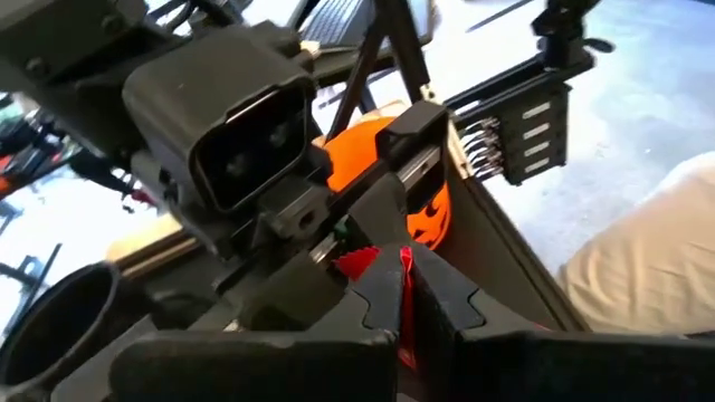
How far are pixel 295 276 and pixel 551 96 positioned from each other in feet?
1.963

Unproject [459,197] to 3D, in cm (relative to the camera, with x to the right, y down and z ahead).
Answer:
(14.1, -1.1, 51.5)

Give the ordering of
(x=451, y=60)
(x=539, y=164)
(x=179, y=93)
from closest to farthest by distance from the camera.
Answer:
(x=179, y=93), (x=539, y=164), (x=451, y=60)

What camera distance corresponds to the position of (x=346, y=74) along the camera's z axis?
82.4 cm

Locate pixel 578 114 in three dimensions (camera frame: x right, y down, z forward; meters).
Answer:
(1.013, -0.420, 1.671)

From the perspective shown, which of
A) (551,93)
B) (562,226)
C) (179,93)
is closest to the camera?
(179,93)

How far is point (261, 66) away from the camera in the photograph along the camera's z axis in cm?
11.4

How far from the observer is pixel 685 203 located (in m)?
0.516

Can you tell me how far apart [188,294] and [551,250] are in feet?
3.948

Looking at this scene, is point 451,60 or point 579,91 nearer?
point 579,91

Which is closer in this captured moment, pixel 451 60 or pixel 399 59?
pixel 399 59

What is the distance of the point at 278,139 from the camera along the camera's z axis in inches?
5.11

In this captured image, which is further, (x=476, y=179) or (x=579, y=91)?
(x=579, y=91)

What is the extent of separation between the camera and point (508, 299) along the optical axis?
40.0 centimetres

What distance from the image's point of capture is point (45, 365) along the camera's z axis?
0.498m

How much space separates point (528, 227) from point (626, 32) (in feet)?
4.452

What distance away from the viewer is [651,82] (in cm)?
162.5

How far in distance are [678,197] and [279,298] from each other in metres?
0.642

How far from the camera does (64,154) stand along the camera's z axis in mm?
1720

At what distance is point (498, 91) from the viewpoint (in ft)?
2.057

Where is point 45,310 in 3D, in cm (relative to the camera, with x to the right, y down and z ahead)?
(-45.6, 15.4, 51.7)

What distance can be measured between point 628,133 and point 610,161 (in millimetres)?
176

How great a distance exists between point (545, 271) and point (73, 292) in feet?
2.126
